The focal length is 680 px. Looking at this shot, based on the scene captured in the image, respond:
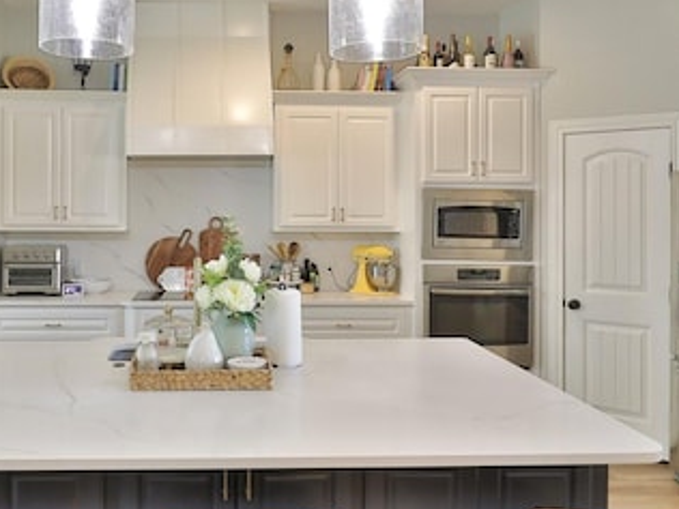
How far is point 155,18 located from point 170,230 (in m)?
1.41

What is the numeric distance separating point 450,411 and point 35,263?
9.98ft

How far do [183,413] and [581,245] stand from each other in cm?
310

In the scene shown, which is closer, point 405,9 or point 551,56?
point 405,9

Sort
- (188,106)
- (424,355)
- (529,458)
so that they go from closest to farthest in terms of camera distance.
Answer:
(529,458) → (424,355) → (188,106)

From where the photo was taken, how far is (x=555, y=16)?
4.30 meters

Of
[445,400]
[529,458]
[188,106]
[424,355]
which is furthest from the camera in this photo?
[188,106]

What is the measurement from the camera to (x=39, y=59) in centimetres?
421

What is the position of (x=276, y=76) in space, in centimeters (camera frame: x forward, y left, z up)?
(460, 44, 122)

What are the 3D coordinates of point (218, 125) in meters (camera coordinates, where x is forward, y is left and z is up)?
(4.16, 0.76, 0.80)

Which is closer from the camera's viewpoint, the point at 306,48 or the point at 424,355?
the point at 424,355

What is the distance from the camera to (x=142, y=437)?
1.62 metres

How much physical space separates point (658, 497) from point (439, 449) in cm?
256

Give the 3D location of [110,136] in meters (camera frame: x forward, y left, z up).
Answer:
(4.19, 1.47, 0.76)

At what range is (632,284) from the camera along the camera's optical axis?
13.6 feet

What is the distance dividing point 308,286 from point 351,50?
2.58 metres

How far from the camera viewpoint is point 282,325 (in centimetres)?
239

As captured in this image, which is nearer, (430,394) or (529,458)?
(529,458)

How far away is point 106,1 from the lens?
71.7 inches

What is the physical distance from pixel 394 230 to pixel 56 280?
219 cm

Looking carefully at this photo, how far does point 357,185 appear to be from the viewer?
4482 millimetres

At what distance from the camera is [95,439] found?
1594mm

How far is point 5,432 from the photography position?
5.26 ft
